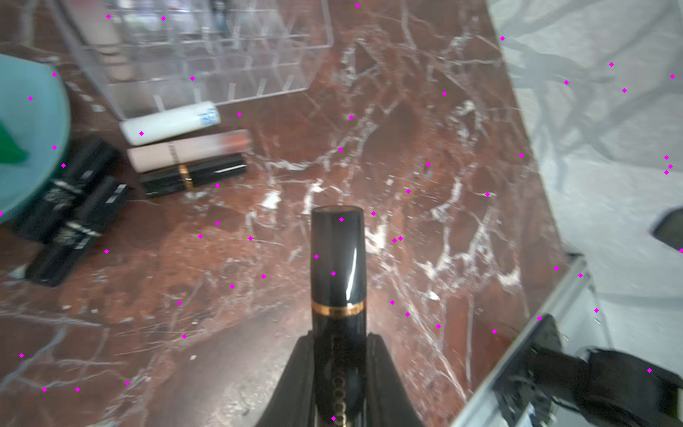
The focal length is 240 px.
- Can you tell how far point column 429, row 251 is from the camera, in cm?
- 33.8 cm
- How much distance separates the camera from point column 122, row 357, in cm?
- 17.9 cm
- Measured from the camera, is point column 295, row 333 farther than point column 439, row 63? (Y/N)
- N
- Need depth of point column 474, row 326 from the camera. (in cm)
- 36.1 cm
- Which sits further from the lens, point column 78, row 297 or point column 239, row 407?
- Point column 239, row 407
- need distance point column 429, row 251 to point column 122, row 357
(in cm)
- 33.3 cm
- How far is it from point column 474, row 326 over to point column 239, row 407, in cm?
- 32.9 cm
